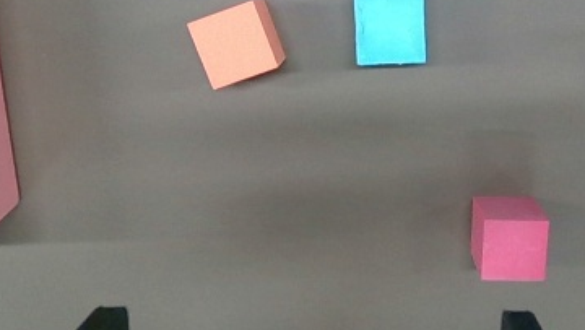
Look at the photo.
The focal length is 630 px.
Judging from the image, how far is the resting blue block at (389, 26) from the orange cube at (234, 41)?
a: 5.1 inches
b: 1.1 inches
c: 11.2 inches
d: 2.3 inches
a
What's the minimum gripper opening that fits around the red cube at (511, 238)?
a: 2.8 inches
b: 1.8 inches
a
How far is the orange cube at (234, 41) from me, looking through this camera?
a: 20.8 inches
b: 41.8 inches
a
